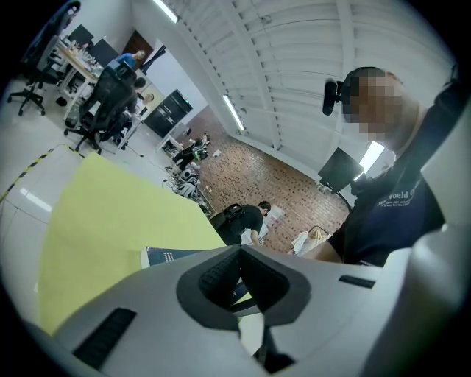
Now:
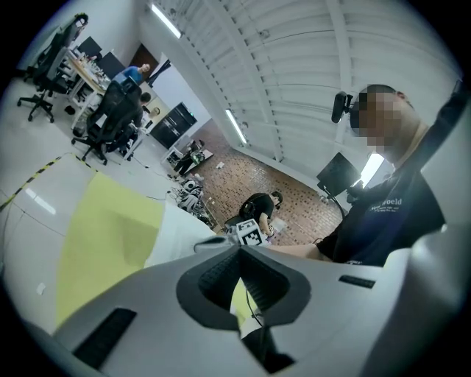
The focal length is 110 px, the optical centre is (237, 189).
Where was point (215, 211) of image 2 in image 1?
[213, 200]
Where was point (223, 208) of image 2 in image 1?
[220, 196]
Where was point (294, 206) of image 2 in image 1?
[291, 194]
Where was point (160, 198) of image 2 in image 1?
[157, 186]
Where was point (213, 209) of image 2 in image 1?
[210, 197]
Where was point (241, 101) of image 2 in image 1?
[240, 87]
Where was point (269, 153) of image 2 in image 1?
[267, 141]
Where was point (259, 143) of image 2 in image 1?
[257, 131]
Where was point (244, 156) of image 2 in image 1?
[242, 144]
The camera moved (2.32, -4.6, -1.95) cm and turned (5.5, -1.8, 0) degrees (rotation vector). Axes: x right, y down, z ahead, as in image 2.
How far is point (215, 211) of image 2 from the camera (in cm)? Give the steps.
In image 1: (213, 200)
Lens distortion: small
With the camera's turn undone = (213, 200) rotated by (-5.5, 1.8, 0) degrees = (216, 211)
Disparity in x = 216 − 215 = 1 px, too small to triangulate
Depth ≈ 342.9 cm
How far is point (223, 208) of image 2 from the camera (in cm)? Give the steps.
In image 1: (220, 196)
Lens distortion: small
With the camera's turn undone = (220, 196) rotated by (-5.5, 1.8, 0) degrees = (223, 207)
Disparity in y = 207 − 208 = -1 px, too small to triangulate
Depth ≈ 337.3 cm
